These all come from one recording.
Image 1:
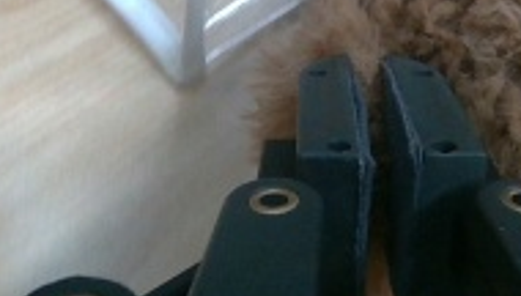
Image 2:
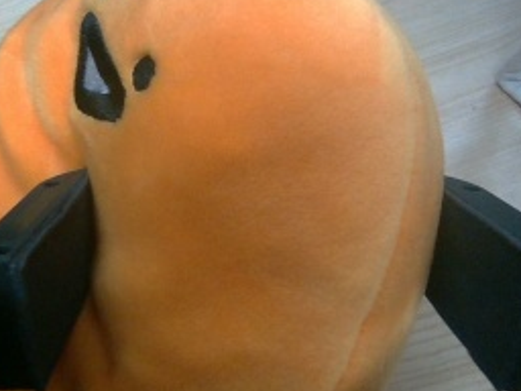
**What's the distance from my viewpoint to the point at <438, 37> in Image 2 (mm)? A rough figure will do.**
206 mm

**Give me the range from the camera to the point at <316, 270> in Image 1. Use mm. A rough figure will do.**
64 mm

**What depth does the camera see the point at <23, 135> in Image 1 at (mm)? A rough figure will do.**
176 mm

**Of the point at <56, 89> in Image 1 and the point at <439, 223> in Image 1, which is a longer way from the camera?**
The point at <56, 89> in Image 1

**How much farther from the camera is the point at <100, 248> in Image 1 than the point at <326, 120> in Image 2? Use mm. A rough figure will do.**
98 mm

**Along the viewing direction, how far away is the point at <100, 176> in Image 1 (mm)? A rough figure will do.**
173 mm

